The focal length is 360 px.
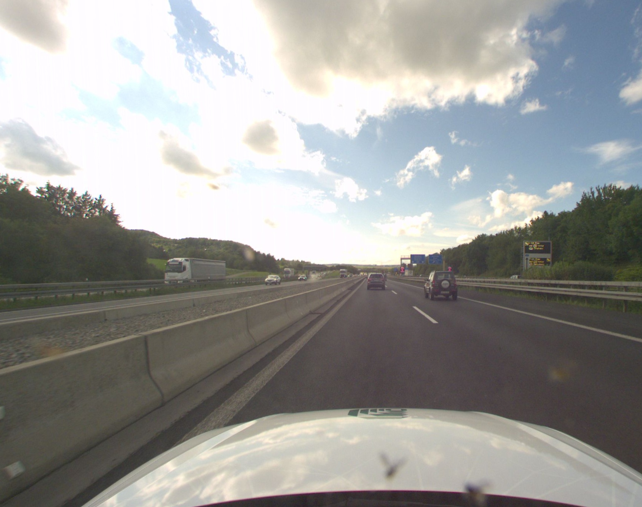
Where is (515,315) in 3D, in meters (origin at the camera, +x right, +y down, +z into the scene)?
(7.14, 2.21, 12.13)

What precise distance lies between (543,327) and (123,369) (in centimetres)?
968

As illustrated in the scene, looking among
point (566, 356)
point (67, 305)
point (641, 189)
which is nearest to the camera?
point (566, 356)

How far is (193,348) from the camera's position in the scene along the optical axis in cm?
581

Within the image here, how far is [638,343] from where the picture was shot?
21.4 ft

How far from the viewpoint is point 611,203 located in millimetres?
47057

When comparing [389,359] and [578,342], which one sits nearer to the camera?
[389,359]

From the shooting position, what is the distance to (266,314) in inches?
374

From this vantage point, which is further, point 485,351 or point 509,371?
point 485,351

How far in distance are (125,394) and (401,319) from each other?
9.23 metres

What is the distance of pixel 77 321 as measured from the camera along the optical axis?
23.4 feet

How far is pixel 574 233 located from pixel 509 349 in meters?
58.5

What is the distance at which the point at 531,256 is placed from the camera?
58135 mm

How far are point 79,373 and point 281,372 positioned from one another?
9.28 feet

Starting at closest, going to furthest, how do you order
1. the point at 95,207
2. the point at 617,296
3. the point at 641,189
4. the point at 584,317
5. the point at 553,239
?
the point at 584,317 < the point at 617,296 < the point at 641,189 < the point at 553,239 < the point at 95,207

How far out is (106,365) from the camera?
407cm

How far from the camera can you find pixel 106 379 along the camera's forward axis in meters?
4.06

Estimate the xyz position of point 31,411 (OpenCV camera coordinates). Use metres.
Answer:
(-2.21, 1.22, 3.12)

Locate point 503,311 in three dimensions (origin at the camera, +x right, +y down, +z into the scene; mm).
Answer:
(7505, 2301, 13648)

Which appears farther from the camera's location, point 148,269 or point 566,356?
point 148,269

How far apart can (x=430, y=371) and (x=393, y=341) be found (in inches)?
102

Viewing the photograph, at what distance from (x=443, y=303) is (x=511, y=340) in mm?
11107

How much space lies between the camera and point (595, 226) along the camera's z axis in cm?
4845
